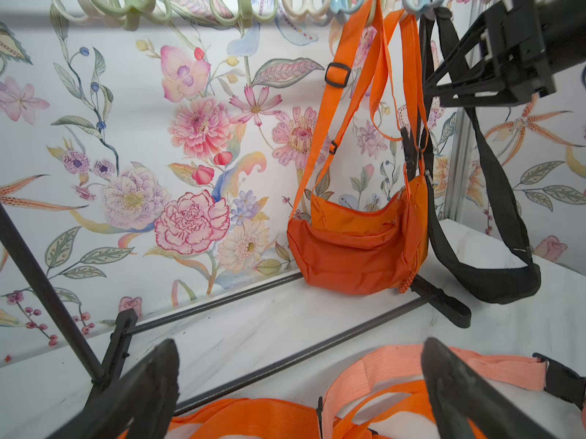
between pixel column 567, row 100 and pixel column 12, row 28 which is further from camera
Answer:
pixel column 567, row 100
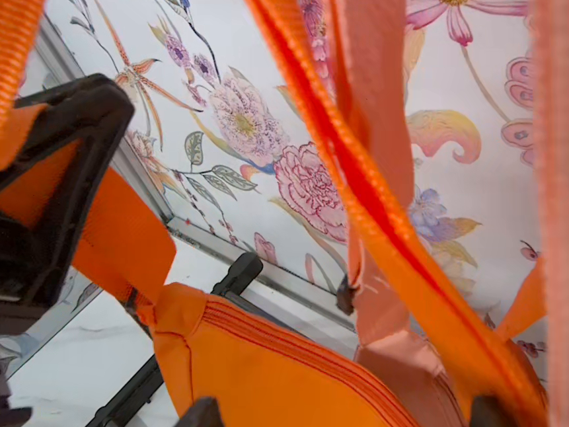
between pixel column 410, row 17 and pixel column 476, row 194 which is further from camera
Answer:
pixel column 476, row 194
